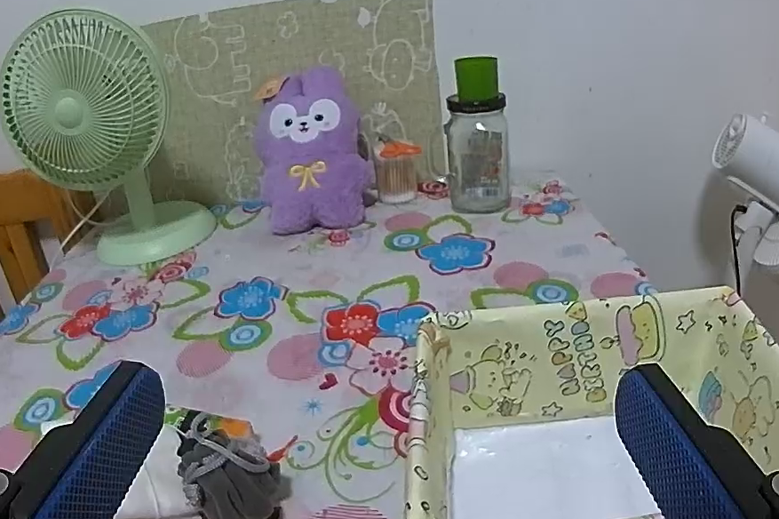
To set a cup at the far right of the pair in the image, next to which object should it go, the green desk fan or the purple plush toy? the purple plush toy
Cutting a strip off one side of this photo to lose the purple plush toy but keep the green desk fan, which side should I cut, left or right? right
